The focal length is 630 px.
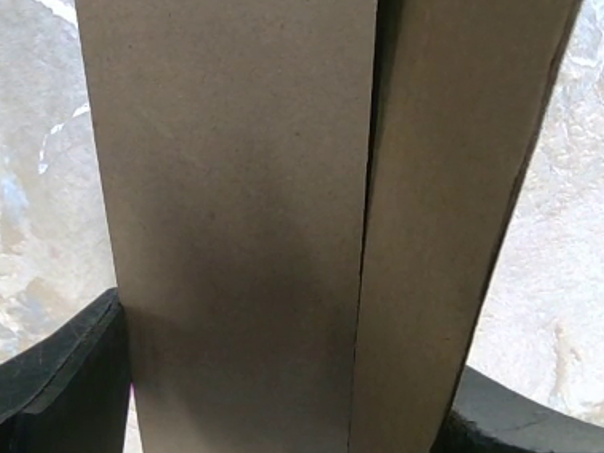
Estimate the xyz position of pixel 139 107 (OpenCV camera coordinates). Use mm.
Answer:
(-28, -20, 105)

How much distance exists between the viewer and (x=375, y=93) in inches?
4.13

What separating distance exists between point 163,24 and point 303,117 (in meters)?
0.03

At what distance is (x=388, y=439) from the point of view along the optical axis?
0.09 meters

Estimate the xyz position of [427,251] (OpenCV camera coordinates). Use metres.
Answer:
(0.017, 0.003, 0.086)

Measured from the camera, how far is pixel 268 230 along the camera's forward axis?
0.372 feet

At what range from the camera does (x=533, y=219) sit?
0.750ft

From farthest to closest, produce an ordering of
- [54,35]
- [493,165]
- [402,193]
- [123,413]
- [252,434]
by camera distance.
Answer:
[54,35] → [252,434] → [123,413] → [402,193] → [493,165]

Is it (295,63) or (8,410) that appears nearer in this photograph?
(8,410)

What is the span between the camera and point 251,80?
0.10 metres

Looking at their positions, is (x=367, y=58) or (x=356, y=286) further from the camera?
(x=356, y=286)

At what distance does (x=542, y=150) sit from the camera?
21.7 centimetres

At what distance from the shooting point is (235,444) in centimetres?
14.2

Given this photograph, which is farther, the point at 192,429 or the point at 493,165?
the point at 192,429

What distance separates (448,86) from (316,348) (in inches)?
2.53

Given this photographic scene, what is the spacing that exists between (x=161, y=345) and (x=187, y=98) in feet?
0.18

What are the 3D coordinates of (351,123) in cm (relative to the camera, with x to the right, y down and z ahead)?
(0.8, -1.6, 10.2)

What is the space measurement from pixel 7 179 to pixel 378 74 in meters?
0.16

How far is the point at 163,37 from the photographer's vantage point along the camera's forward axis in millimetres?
99

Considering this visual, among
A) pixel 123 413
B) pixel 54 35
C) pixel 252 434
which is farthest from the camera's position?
pixel 54 35

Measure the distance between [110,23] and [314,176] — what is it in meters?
0.04

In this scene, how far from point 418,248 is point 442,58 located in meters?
0.03

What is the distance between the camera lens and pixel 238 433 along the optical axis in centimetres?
14.0
